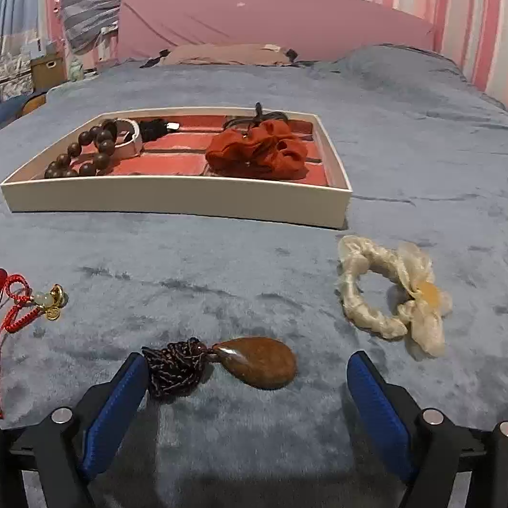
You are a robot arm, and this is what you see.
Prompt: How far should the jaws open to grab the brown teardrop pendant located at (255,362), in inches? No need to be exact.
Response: 1 in

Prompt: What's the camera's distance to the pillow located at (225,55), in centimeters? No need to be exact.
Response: 122 cm

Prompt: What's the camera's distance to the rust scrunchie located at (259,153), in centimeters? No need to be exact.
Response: 25 cm

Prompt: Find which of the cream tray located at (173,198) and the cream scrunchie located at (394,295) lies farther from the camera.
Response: the cream tray

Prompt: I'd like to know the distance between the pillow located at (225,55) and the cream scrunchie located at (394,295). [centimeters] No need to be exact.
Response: 157 cm

